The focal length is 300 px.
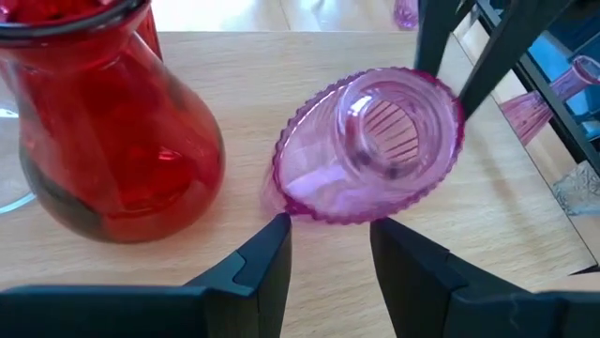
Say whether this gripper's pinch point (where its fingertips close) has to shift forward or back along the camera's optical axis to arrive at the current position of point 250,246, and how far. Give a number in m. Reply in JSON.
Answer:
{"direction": "back", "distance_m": 0.033}

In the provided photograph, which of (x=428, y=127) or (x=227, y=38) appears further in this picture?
(x=227, y=38)

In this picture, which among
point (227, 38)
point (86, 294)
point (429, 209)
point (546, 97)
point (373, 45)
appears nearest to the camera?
point (86, 294)

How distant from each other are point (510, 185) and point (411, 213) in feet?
0.261

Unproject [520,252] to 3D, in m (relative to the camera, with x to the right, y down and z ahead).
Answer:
(0.126, 0.046, 0.173)

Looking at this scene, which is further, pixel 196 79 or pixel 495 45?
pixel 196 79

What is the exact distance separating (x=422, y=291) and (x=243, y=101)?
14.2cm

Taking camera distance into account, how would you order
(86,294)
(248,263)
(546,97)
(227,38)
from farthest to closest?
(546,97) → (227,38) → (248,263) → (86,294)

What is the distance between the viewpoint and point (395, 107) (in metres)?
0.103

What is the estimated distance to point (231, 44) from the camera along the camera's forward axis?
194 millimetres

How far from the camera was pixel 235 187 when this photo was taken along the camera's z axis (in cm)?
15.2

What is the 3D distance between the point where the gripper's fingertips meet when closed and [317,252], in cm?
4.3

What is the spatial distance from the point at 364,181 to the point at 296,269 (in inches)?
2.42

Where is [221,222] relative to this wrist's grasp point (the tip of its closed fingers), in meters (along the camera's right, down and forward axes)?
(-0.048, 0.004, 0.034)

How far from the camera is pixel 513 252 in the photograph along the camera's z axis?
0.172 meters

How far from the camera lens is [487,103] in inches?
8.96

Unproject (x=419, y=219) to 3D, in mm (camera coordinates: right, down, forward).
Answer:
(65, 26, 168)

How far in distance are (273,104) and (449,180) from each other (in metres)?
0.117

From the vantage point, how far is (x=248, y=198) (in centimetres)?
15.1

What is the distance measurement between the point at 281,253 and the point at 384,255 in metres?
0.033

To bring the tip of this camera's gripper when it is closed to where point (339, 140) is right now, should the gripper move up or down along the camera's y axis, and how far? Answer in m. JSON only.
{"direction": "up", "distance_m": 0.030}

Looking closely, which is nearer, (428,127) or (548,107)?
(428,127)

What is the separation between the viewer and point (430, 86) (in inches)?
3.97

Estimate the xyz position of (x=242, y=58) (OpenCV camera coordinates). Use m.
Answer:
(-0.038, -0.072, 0.191)

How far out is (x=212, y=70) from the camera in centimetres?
18.1

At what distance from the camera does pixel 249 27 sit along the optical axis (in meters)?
0.414

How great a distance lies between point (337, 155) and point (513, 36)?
69 millimetres
